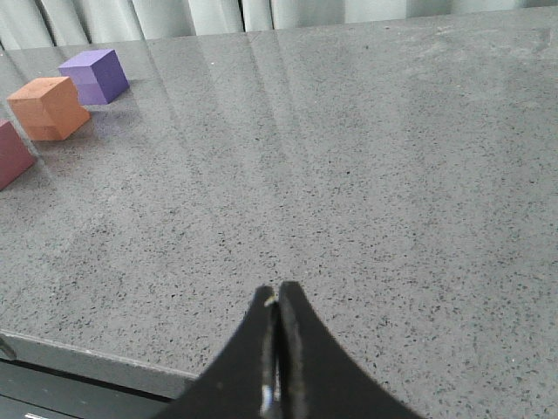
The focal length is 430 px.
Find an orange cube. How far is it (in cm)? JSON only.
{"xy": [45, 105], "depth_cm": 53.9}
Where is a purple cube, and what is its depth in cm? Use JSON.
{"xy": [96, 72], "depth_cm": 61.3}
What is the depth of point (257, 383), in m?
0.070
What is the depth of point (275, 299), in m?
0.107
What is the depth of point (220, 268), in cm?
33.7
